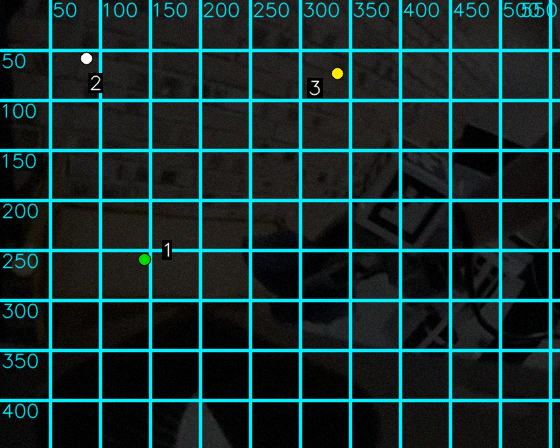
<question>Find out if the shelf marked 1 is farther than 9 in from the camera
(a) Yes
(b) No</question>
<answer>(a) Yes</answer>
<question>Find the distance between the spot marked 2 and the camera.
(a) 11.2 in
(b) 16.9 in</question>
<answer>(b) 16.9 in</answer>
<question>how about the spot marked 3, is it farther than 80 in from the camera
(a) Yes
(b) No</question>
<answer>(b) No</answer>
